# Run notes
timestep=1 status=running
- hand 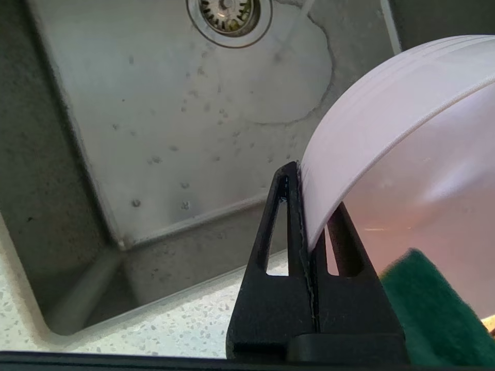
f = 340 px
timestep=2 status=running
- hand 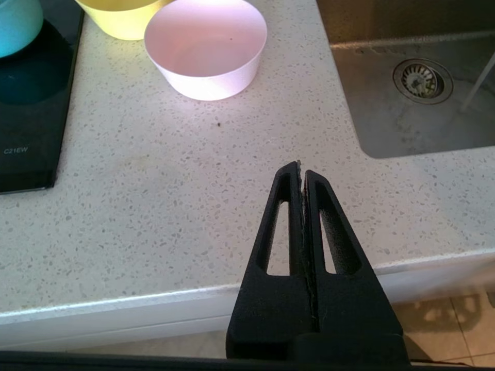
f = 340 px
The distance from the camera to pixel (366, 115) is 59 centimetres.
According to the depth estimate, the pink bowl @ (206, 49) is 38 centimetres from the camera.
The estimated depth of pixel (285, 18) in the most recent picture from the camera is 40 centimetres.
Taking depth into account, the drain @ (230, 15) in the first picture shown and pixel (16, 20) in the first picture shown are 25 centimetres apart.
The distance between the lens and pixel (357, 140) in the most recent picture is 32 centimetres.
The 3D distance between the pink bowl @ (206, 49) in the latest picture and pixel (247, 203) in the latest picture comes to 20 centimetres.
